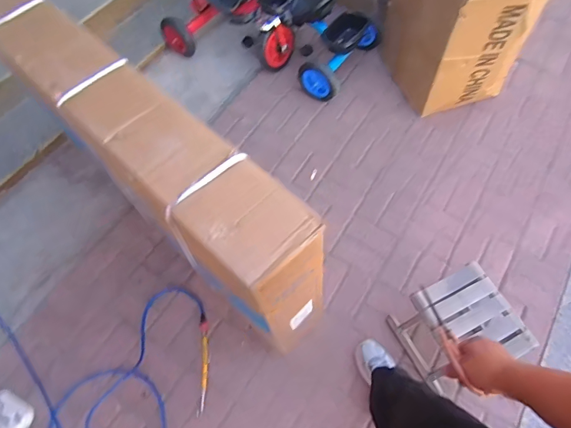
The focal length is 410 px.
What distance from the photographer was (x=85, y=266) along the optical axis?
56.40 inches

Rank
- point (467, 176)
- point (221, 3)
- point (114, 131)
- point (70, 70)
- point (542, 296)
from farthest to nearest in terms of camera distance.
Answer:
point (221, 3) → point (467, 176) → point (542, 296) → point (70, 70) → point (114, 131)

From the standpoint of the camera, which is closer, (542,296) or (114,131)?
(114,131)

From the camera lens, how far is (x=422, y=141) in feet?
5.85

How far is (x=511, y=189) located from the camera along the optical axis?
64.47 inches

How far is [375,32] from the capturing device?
1.91 metres

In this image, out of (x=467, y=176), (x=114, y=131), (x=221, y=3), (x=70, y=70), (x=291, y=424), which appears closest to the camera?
(x=114, y=131)

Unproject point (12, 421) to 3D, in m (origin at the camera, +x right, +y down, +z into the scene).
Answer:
(-0.866, 0.661, 1.335)

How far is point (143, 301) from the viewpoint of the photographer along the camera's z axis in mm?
1497

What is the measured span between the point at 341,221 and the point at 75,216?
1.03 metres

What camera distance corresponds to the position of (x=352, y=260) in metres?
1.53

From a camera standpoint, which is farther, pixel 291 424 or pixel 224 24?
pixel 224 24

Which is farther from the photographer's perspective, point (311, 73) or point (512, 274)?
point (311, 73)

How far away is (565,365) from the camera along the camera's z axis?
1.34 metres

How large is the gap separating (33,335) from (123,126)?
3.236 feet

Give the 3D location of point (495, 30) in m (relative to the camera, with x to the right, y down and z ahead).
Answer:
(0.767, -0.670, 1.471)

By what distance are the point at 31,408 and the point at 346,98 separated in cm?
175.4

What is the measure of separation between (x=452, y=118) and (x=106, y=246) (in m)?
1.56

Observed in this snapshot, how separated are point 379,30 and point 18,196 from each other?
1781 millimetres

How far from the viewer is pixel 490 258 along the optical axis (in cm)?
151.9

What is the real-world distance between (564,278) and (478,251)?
305 mm

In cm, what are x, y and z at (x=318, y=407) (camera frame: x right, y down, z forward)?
(10.6, 62.4, 132.8)

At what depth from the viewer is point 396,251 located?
1.55 meters
